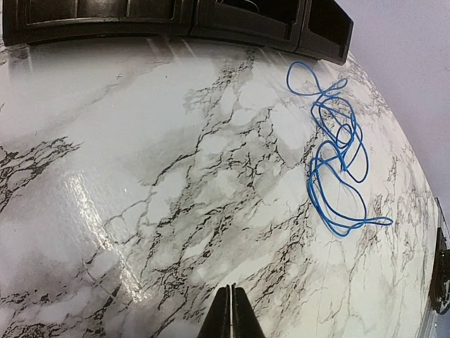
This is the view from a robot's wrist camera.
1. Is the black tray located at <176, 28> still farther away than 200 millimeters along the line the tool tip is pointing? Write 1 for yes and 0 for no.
0
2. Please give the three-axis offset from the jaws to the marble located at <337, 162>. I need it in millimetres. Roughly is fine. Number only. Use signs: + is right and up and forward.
(107, 6, 143)
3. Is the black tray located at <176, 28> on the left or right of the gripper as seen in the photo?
left
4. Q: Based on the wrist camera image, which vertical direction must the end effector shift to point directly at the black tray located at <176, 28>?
up
